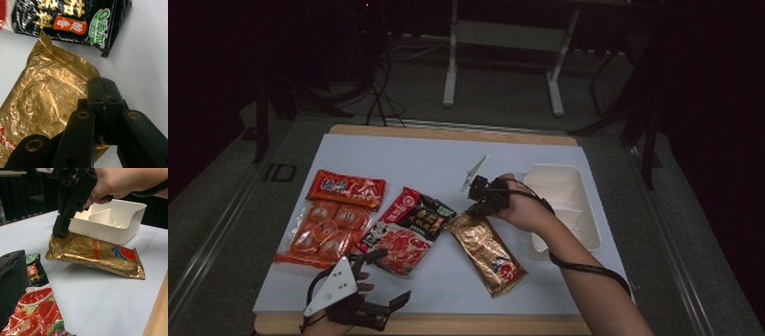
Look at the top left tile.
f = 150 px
pixel (159, 120) or the gold packet @ (44, 105) nearer to camera

The gold packet @ (44, 105) is closer to the camera.

pixel (87, 94) or pixel (106, 61) nearer to camera

Pixel (87, 94) is closer to the camera.

pixel (166, 43) or pixel (36, 22) nearer to camera

Pixel (36, 22) is closer to the camera.

Measure pixel (36, 22) to the gold packet @ (44, 105), straight line. [cm]

Around 8.9 centimetres, point to point.

Depth estimate for pixel (152, 45), please. [cm]

Its depth is about 17.2 centimetres.

